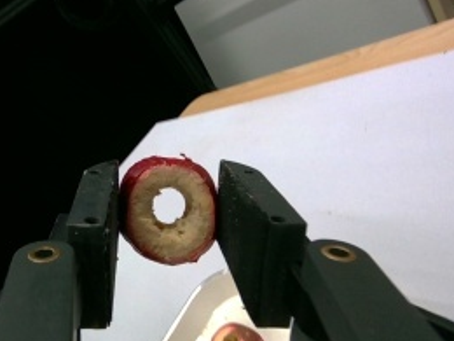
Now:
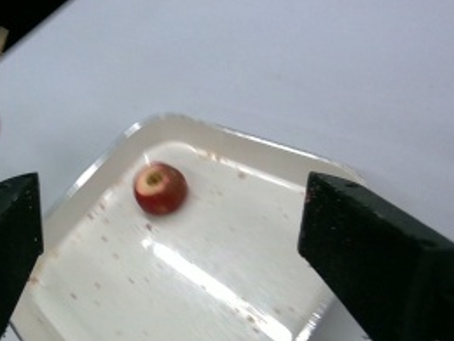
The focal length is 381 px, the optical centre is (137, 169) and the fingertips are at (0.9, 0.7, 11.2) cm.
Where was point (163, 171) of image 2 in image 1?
[238, 333]
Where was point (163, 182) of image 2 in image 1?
out of view
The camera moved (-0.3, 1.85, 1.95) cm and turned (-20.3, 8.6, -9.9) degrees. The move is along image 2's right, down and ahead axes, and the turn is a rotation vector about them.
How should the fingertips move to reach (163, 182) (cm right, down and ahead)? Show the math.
Same point in image 1: out of view, so can't triangulate
Estimated depth ≈ 20.2 cm
Right of the camera = (x - centre x) * depth / focal length = (163 - 137) * 20.2 / 381 = 1.4 cm
Down from the camera = (y - centre y) * depth / focal length = (182 - 169) * 20.2 / 381 = 0.7 cm
From the fingertips = (right, down, depth) - fingertips = (1.4, 0.7, 20.2) - (0.9, 0.7, 11.2) = (0.5, 0.0, 9.0) cm
Is that point where the fingertips would close? no
